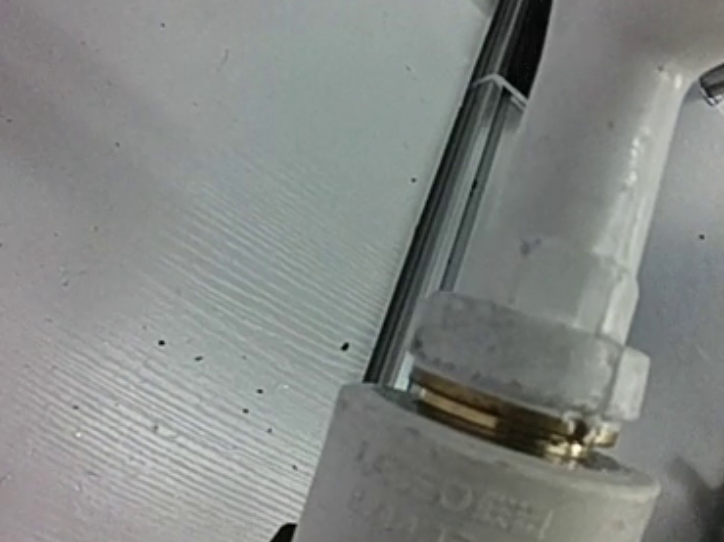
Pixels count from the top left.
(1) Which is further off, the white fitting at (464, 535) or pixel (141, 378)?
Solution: pixel (141, 378)
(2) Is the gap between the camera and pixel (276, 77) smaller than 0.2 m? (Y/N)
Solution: N
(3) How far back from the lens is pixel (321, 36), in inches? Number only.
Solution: 14.8
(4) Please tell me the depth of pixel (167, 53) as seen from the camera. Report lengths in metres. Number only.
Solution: 0.314
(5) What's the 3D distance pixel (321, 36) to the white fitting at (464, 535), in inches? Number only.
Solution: 14.1
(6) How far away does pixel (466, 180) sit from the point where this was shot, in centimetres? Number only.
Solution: 41.7
